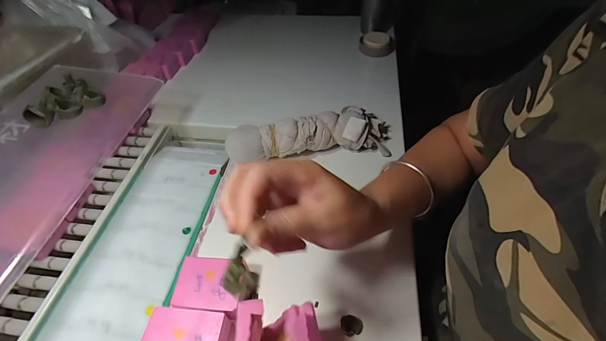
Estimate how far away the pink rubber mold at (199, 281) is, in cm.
32.3
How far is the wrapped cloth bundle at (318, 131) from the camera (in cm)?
44.8
